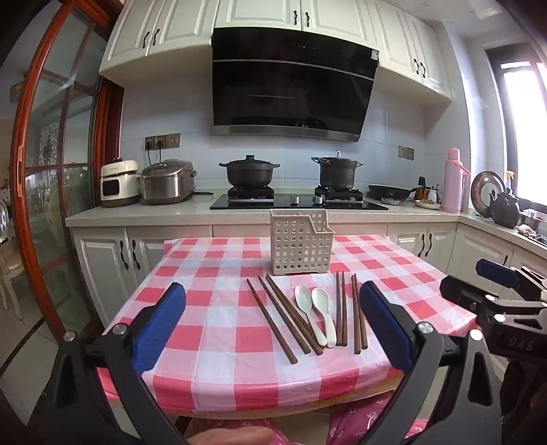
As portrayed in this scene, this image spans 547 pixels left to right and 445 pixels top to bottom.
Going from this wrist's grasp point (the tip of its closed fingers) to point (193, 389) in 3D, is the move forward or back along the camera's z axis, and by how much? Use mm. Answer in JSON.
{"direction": "forward", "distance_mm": 64}

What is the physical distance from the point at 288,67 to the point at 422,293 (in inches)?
44.46

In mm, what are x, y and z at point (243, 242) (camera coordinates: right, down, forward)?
(-103, 59, 737)

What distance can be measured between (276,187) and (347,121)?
2.050 feet

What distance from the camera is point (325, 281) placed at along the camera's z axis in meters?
0.470

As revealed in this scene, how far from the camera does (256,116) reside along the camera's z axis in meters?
1.080

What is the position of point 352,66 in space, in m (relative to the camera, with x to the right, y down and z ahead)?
(0.442, -0.875, 0.856)

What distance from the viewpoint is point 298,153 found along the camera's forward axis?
129.6cm

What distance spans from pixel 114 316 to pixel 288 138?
148.1 centimetres

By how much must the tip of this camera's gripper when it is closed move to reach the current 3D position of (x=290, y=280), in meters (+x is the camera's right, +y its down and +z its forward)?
(0.042, 0.093, 0.349)

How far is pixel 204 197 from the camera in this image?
111.0 cm

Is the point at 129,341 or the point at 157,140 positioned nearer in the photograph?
the point at 129,341

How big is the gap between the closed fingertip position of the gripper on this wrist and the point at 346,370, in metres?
0.215

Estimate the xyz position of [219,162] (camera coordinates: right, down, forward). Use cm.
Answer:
(-33.3, -39.4, 125.6)

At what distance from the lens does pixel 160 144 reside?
3.830 ft

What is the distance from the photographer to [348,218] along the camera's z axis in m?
0.794

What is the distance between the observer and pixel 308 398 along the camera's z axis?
0.214m

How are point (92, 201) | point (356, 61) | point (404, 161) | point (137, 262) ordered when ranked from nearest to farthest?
1. point (137, 262)
2. point (356, 61)
3. point (92, 201)
4. point (404, 161)

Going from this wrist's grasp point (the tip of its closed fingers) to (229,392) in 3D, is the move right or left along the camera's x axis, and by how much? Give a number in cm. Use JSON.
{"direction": "left", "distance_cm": 5.4}

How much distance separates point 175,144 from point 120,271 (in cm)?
84.6

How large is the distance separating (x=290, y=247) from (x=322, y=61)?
1012mm

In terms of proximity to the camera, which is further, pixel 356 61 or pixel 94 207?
pixel 94 207

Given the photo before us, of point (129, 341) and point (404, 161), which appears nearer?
point (129, 341)

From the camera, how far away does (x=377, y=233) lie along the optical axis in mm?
843

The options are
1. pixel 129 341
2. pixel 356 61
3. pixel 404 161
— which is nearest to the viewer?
pixel 129 341

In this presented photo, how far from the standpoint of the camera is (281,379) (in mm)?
220

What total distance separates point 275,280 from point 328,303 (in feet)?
0.481
